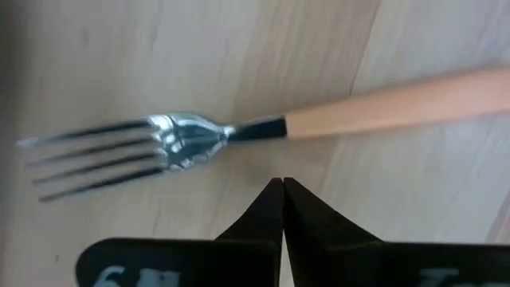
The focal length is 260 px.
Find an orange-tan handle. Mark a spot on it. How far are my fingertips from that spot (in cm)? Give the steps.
Where the fingertips would meet: at (281, 190), depth ≈ 11.0 cm
Orange-tan handle: at (454, 96), depth ≈ 9.9 cm
Ahead = object depth − fingertip depth = 9.9 − 11.0 = -1.1 cm
Right of the fingertips ≈ 6.7 cm
Down from the fingertips ≈ -3.8 cm
Distance = √(ahead² + right² + down²) = √((-1.1)² + 6.7² + (-3.8)²) = 7.8 cm
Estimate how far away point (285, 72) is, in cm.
10.0
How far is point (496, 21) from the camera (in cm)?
10.7
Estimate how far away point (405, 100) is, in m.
0.10
